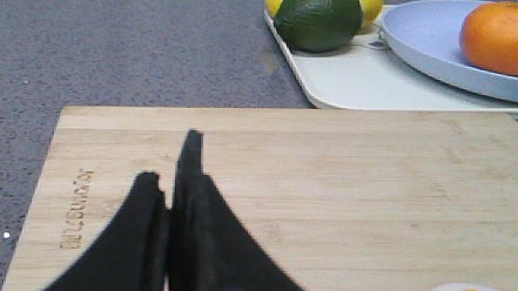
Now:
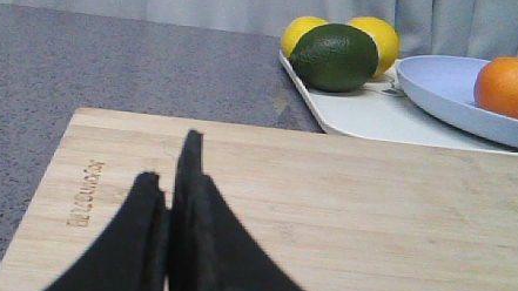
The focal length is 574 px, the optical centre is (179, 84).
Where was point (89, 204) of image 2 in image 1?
[81, 222]
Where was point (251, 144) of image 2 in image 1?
[238, 130]
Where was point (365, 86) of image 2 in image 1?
[353, 40]
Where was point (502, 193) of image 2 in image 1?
[484, 158]
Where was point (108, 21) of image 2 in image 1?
out of view
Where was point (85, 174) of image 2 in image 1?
[75, 186]
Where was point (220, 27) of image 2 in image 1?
out of view
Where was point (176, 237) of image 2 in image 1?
on the gripper
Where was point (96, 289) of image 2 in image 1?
on the gripper
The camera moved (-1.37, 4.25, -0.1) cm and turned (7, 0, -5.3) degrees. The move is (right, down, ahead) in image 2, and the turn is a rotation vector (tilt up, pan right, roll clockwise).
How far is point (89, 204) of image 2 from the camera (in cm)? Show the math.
In image 1: (81, 222)
Lens distortion: small
Without the rotation = (81, 222) rotated by (-7, 0, 5.3) degrees = (61, 289)
Disparity in y = 289 - 204 = 85 px
Pixels from centre = 289 - 84 = 205 px
Depth = (focal length × move down - pixels from centre × move ahead) / disparity = (574 × 4.25 - 205 × (-0.1)) / 85 = (2439.5 - (-20.5)) / 85 = 2460 / 85 = 28.9 cm
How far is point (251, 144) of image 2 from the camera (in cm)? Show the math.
In image 1: (238, 130)
Lens distortion: small
Without the rotation = (238, 130) rotated by (-7, 0, 5.3) degrees = (231, 207)
Disparity in y = 207 - 144 = 63 px
Pixels from centre = 207 - 84 = 123 px
Depth = (focal length × move down - pixels from centre × move ahead) / disparity = (574 × 4.25 - 123 × (-0.1)) / 63 = (2439.5 - (-12.3)) / 63 = 2451.8 / 63 = 38.9 cm
